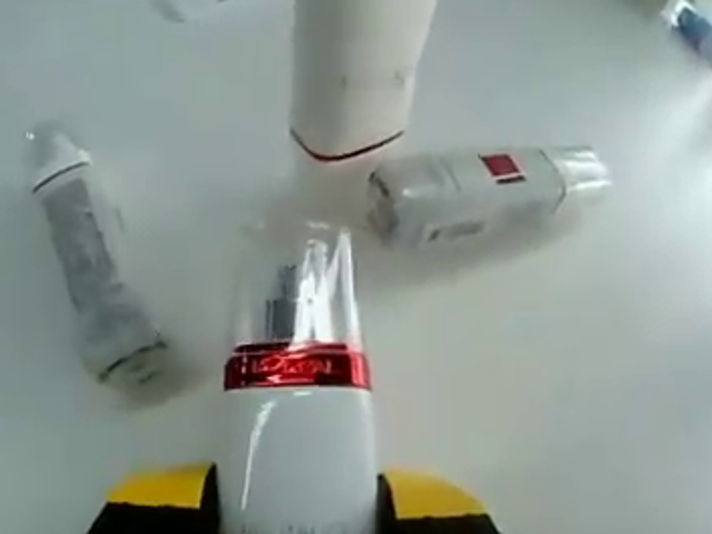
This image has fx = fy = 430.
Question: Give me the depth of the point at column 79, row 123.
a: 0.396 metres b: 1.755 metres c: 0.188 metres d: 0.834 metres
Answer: c: 0.188 metres

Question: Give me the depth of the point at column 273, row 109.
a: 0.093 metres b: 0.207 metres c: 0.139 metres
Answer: b: 0.207 metres

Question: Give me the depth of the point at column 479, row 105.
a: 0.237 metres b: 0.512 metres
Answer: a: 0.237 metres

